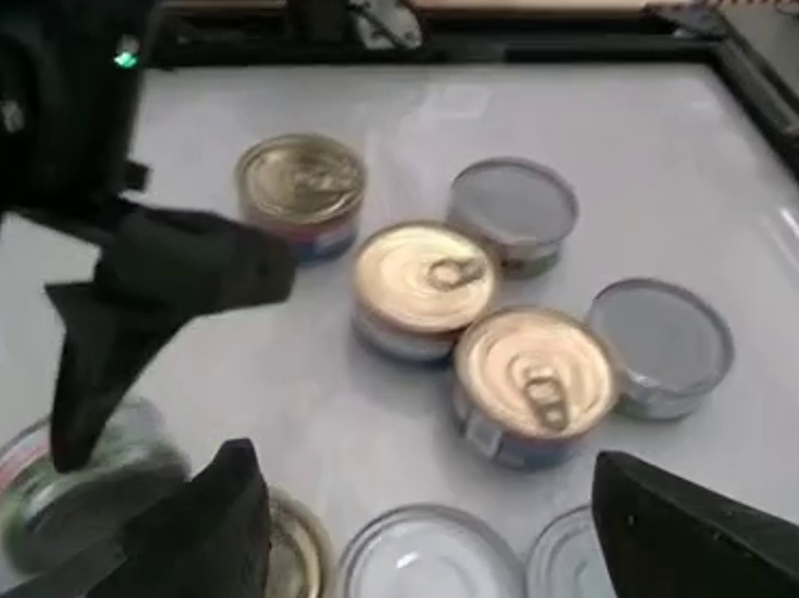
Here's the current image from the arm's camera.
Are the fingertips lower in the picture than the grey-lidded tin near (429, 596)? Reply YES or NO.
NO

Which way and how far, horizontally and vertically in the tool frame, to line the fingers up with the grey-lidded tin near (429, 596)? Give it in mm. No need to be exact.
right: 14 mm, then down: 149 mm

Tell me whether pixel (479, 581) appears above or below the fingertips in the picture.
below

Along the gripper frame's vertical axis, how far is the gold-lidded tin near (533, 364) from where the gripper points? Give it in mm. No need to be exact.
down: 79 mm

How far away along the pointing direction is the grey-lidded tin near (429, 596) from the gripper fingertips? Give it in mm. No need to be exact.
152 mm

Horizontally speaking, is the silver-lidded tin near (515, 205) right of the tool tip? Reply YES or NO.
YES

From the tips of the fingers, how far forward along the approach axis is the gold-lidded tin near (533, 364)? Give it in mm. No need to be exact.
251 mm

